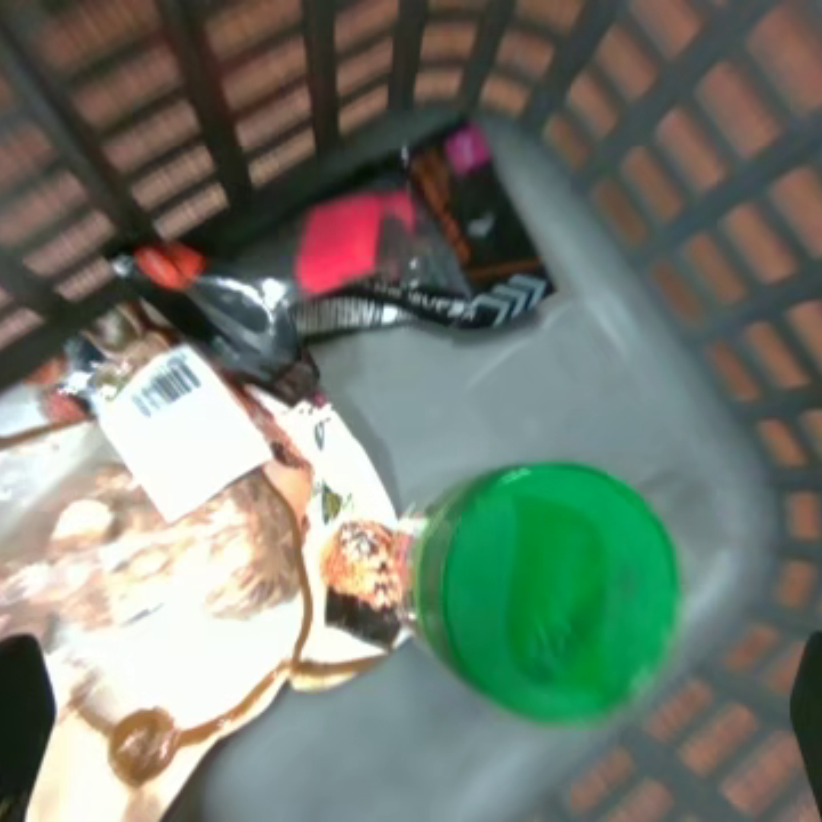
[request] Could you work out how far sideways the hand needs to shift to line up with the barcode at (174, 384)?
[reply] About 8.1 centimeters left, I think.
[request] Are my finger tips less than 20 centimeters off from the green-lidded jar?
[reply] yes
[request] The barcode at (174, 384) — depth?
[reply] Depth: 23.9 centimeters.
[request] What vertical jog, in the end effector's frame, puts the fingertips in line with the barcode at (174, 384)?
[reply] Move the gripper 2.5 centimeters down.
